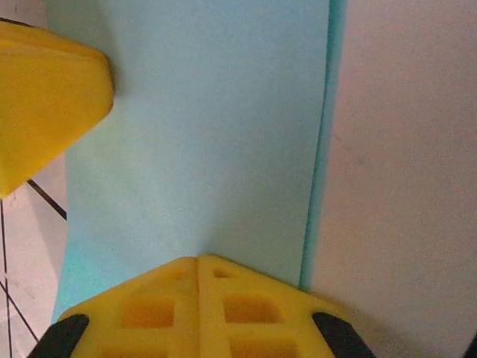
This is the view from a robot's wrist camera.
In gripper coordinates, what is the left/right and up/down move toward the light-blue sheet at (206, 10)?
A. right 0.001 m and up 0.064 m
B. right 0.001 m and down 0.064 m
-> A
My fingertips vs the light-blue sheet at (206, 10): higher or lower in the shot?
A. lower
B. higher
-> A
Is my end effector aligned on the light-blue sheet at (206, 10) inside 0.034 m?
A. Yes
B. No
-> B
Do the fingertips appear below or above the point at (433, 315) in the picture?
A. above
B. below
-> A
